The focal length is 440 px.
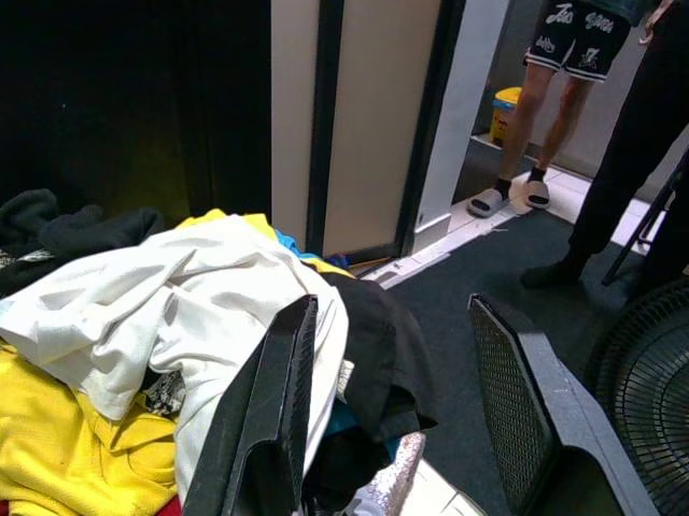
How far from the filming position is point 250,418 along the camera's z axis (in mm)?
73

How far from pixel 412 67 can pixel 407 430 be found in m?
0.932

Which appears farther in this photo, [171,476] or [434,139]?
[434,139]

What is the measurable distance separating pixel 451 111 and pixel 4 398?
113.1cm

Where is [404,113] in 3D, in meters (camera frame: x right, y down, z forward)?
(0.147, -0.345, 1.102)

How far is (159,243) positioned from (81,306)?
6.2 centimetres

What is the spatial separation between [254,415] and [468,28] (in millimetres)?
1183

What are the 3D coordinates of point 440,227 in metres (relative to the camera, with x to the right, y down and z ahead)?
(0.309, -0.074, 1.426)

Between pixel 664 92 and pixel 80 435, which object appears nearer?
pixel 80 435

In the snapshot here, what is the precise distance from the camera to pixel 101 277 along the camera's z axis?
0.921 feet

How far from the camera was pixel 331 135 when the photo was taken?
1014 mm

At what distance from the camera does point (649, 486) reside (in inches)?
19.14

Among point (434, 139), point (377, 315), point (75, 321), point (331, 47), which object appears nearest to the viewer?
point (75, 321)

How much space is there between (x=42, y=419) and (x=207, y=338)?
12.4cm

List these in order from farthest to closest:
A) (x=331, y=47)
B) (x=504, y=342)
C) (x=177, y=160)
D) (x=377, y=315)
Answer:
(x=331, y=47)
(x=177, y=160)
(x=377, y=315)
(x=504, y=342)

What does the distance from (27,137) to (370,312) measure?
0.332m

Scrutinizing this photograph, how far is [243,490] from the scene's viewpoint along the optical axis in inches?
2.62

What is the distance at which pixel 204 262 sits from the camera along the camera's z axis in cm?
28.7

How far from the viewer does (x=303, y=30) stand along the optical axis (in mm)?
868

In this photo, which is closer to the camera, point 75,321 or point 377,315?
point 75,321

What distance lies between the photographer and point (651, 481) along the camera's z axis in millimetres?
487

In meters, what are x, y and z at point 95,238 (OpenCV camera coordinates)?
(-0.180, -0.008, 0.311)

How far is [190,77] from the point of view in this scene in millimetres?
445
